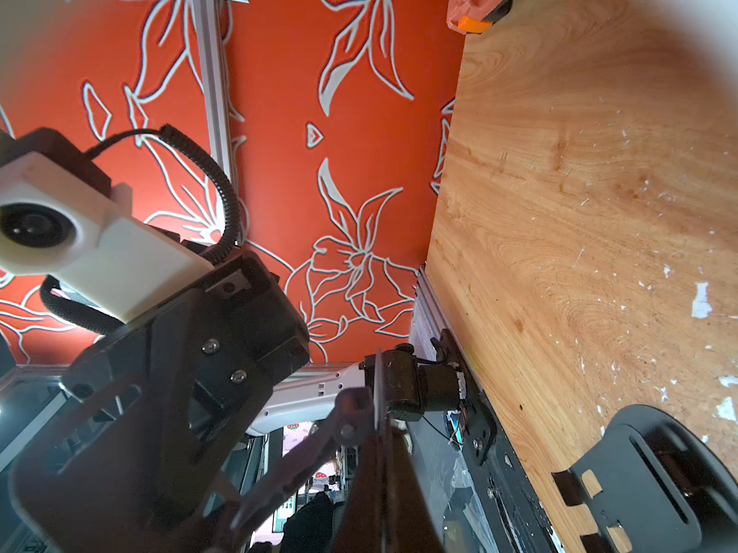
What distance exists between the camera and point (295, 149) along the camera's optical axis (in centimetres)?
60.8

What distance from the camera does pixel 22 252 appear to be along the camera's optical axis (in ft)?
0.441

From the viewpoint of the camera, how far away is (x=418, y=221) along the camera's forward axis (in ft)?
2.278

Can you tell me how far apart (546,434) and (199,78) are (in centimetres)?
69.8

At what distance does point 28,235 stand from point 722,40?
35.1 cm

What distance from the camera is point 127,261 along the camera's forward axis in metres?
0.150

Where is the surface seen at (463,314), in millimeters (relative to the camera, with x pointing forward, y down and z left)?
(485, 56, -151)

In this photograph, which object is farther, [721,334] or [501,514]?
[501,514]

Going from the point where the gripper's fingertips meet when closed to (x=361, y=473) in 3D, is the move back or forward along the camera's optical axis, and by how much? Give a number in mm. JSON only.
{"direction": "back", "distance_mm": 20}

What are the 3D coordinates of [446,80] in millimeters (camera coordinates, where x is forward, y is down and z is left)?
(575, -348, -149)

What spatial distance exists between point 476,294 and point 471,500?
0.270 meters

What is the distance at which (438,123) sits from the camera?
1.991 feet

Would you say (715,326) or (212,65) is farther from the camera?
(212,65)

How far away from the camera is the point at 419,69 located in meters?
0.565

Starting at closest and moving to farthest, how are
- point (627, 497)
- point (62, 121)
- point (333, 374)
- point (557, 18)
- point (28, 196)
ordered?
point (28, 196) < point (627, 497) < point (557, 18) < point (333, 374) < point (62, 121)

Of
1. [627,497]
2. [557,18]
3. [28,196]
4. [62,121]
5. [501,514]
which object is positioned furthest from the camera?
[62,121]

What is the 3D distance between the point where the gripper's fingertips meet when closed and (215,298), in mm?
106

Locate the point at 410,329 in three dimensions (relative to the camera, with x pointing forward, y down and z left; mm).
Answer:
(799, 127, -109)

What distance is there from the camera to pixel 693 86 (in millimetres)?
171

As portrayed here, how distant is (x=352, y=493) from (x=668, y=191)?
0.243 m

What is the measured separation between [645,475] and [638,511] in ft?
0.076

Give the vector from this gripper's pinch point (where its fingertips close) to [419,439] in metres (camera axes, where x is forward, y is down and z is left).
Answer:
(0.592, 0.287, -0.109)

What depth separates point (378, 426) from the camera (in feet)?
0.292

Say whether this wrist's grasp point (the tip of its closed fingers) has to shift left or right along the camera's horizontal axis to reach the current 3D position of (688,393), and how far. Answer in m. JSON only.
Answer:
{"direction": "right", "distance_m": 0.181}

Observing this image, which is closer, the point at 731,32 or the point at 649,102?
the point at 731,32

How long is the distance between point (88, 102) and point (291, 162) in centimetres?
34.2

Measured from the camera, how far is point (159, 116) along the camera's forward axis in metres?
0.567
